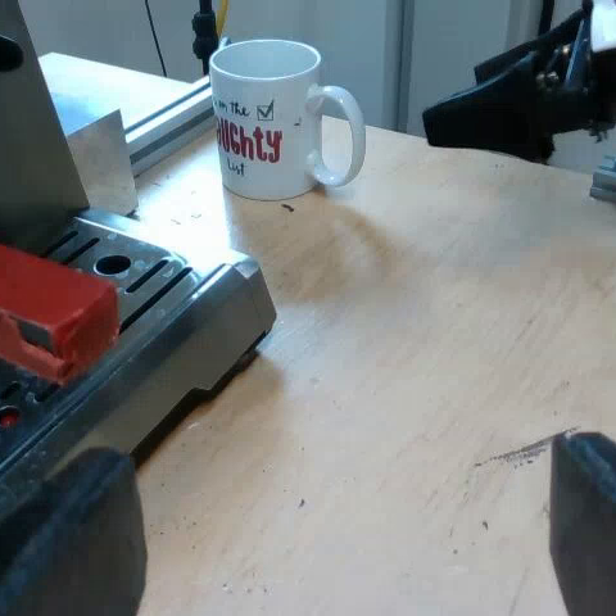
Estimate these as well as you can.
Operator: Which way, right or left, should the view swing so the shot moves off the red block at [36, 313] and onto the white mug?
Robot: right
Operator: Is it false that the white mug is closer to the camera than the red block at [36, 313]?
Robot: yes
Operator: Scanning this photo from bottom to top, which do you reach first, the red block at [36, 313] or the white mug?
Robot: the red block
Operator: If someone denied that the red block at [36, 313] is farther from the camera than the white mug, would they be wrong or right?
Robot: right
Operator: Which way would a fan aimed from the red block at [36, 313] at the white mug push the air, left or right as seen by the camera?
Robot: right
